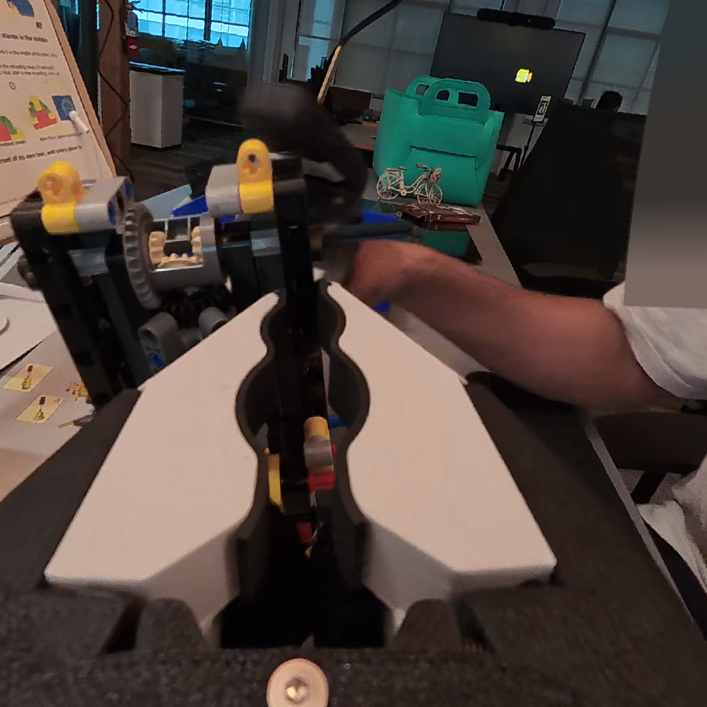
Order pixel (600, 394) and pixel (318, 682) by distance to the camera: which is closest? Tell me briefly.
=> The closer one is pixel (318, 682).
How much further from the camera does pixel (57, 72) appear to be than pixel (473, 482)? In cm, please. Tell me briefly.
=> 40.5 centimetres farther.
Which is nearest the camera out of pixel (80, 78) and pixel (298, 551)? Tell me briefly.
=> Should be pixel (298, 551).
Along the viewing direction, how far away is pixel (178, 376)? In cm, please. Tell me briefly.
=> Around 9.5 centimetres.
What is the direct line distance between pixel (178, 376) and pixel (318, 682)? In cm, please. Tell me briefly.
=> That's roughly 5.9 centimetres.
